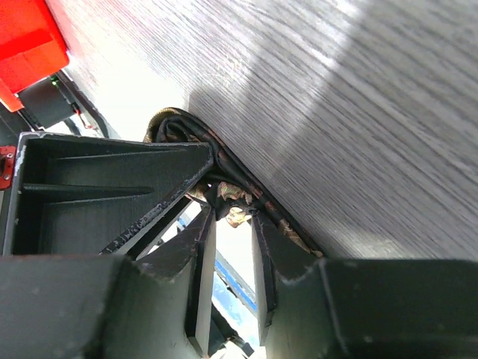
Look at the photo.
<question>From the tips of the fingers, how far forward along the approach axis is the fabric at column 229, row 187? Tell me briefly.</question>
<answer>Around 0.5 inches forward.</answer>
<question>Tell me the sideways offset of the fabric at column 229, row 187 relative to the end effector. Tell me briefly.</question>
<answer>Maybe 0.1 inches left.</answer>
